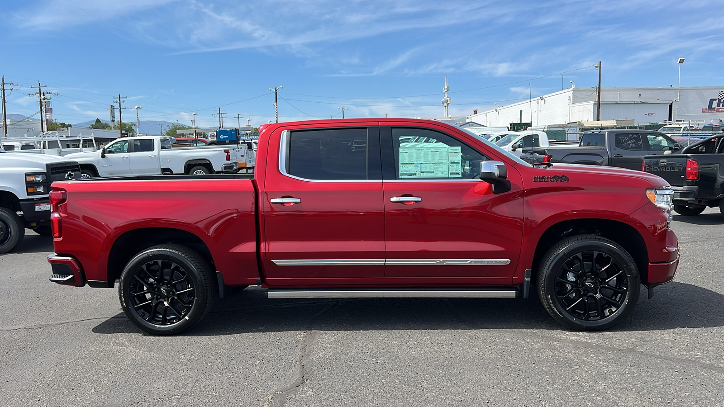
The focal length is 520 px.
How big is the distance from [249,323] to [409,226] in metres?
1.81

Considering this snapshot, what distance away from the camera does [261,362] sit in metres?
3.95

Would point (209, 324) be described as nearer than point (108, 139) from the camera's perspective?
Yes

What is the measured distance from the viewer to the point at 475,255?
4.32 metres

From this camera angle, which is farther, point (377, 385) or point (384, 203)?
point (384, 203)

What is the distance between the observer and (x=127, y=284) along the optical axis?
4484 mm

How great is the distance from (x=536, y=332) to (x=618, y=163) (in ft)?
37.0

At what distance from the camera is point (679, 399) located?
3.23m

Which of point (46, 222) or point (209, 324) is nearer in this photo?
point (209, 324)

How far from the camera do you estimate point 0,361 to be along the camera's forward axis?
4137 mm

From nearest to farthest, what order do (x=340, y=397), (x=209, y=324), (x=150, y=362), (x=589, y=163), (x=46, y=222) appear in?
1. (x=340, y=397)
2. (x=150, y=362)
3. (x=209, y=324)
4. (x=46, y=222)
5. (x=589, y=163)

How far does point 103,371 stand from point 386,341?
2.18m

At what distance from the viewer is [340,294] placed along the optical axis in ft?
14.6

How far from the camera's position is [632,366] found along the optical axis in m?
3.72

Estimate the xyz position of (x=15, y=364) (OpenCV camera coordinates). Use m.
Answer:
(-2.72, 1.26, 4.06)

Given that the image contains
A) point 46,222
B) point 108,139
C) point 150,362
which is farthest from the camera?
point 108,139

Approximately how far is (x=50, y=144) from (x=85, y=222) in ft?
108

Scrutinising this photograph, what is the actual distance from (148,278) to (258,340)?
112 centimetres

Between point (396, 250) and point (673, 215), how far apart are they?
9259mm

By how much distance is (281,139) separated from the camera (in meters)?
4.60

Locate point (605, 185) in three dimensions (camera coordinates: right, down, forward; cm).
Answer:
(203, -15, 431)

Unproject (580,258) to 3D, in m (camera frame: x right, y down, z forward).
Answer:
(1.83, 0.46, 4.34)

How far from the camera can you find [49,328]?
486cm
